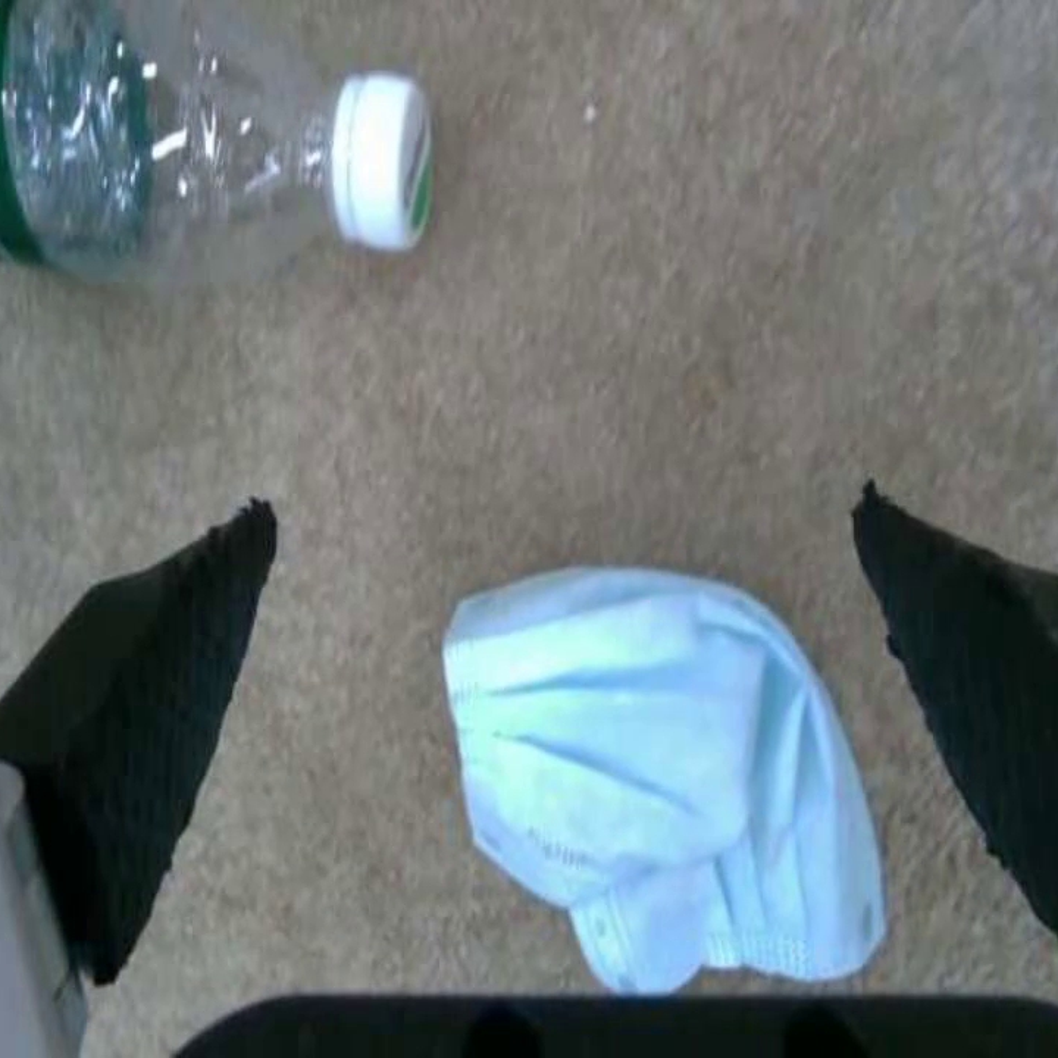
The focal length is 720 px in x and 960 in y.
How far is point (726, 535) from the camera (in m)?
0.207
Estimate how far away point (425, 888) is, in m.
0.230
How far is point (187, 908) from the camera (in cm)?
24.7
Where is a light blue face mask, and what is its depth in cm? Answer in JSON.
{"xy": [659, 773], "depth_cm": 18.4}
